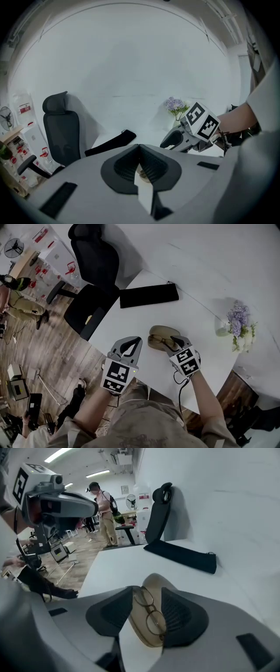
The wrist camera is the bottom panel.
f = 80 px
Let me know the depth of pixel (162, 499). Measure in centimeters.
46.8 centimeters

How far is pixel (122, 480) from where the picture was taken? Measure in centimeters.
323.3 centimeters

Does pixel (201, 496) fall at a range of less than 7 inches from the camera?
no

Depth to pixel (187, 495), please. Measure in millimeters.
339 millimeters

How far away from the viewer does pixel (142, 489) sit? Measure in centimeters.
103.1 centimeters

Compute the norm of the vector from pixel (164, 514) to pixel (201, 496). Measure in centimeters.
26.0 centimeters

